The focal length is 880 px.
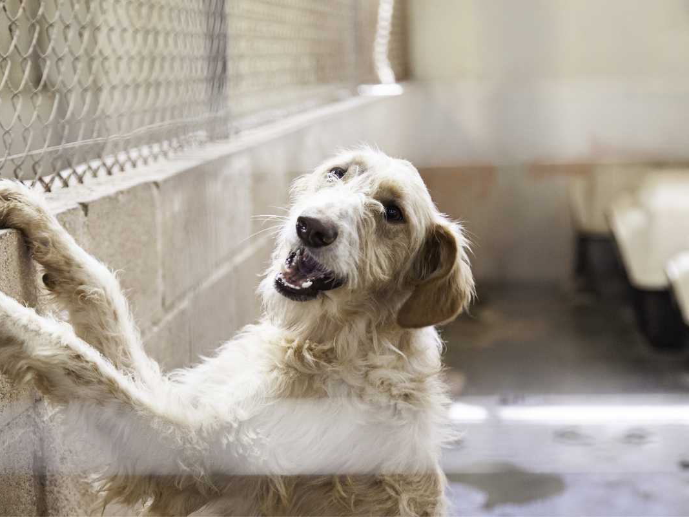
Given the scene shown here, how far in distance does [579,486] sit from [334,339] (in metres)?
2.15

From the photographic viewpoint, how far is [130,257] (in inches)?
101

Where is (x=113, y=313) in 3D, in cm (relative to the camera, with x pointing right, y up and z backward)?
(-51, -12, -194)

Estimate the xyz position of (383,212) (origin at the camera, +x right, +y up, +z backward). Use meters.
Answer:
(0.09, 0.11, -2.11)

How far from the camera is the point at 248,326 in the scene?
7.34 ft

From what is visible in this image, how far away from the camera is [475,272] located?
4.98m

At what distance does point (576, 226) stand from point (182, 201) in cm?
280

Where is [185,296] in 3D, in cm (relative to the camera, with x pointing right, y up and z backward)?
(-56, -14, -312)

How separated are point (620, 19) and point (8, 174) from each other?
3.07 meters

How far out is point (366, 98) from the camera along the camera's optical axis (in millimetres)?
6561

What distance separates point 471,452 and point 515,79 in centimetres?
244

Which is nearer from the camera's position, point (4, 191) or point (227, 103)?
point (4, 191)

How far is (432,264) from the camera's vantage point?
85.5 inches

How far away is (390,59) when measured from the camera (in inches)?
288

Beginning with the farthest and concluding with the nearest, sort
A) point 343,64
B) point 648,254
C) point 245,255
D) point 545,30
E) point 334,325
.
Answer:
1. point 343,64
2. point 648,254
3. point 245,255
4. point 334,325
5. point 545,30

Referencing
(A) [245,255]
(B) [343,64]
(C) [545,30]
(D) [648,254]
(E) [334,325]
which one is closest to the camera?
(C) [545,30]

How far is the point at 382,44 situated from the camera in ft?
24.3

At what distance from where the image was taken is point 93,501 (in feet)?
7.49

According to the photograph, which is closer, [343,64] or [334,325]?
[334,325]

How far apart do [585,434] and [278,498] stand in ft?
9.23

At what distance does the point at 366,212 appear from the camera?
6.78 feet

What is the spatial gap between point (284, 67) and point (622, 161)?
449 cm

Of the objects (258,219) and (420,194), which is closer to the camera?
(420,194)
